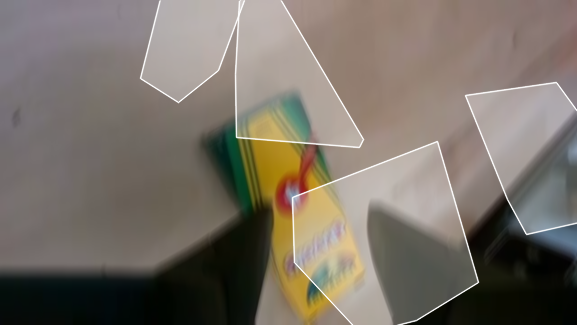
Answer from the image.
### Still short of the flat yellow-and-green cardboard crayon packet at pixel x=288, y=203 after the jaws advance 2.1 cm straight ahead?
no

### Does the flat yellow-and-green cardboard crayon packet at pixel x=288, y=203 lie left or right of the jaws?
left

